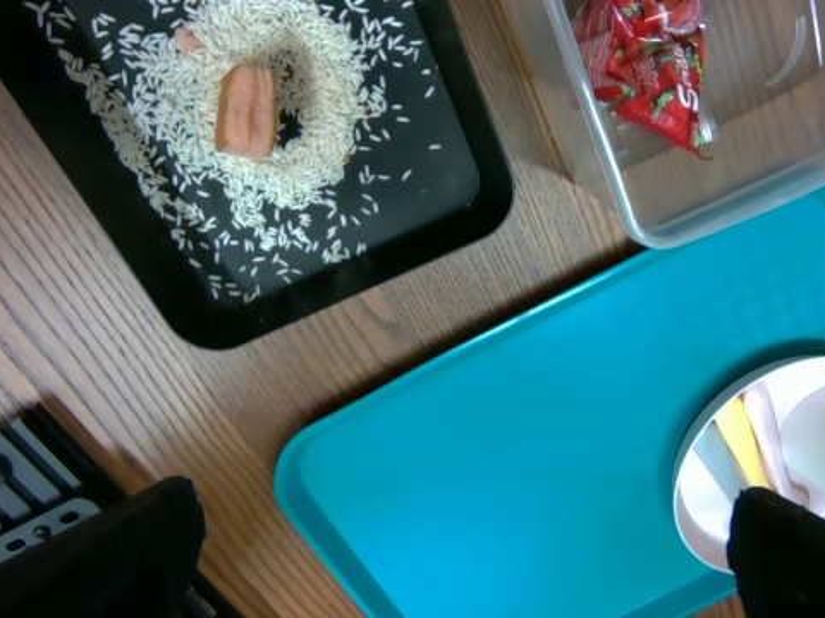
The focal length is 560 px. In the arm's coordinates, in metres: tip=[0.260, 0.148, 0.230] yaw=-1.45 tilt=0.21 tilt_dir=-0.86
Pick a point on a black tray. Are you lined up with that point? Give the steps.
Black tray: pixel (428, 222)
Going straight down, the gripper lands at: (395, 231)
Gap right in the picture: about 0.019 m
Gap up in the picture: about 0.006 m
Picture right, in the arm's axes = (cos(yaw), sin(yaw)) = (cos(-1.45), sin(-1.45)) = (0.121, -0.993)
Picture up, in the arm's axes = (-sin(yaw), cos(yaw)) = (0.993, 0.121)
Move = gap right * picture right + gap up * picture up = 0.019 * (0.121, -0.993) + 0.006 * (0.993, 0.121) = (0.008, -0.018) m
New position = tip + move = (0.260, 0.148) + (0.008, -0.018) = (0.268, 0.130) m
Distance to move = sqrt(0.008^2 + (-0.018)^2) = 0.01970 m
Lined up (within 0.02 m)? 0.01970 < 0.02, so yes
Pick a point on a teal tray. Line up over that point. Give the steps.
Teal tray: pixel (475, 490)
Going straight down, the gripper lands at: (395, 231)
Gap right in the picture: about 0.049 m
Gap up in the picture: about -0.181 m
Picture right, in the arm's axes = (cos(yaw), sin(yaw)) = (cos(-1.45), sin(-1.45)) = (0.121, -0.993)
Picture up, in the arm's axes = (-sin(yaw), cos(yaw)) = (0.993, 0.121)
Move = gap right * picture right + gap up * picture up = 0.049 * (0.121, -0.993) + (-0.181) * (0.993, 0.121) = (-0.174, -0.071) m
New position = tip + move = (0.260, 0.148) + (-0.174, -0.071) = (0.086, 0.077) m
Distance to move = sqrt((-0.174)^2 + (-0.071)^2) = 0.188 m
Lined up to begin with (within 0.02 m)? 0.188 >= 0.02, so no
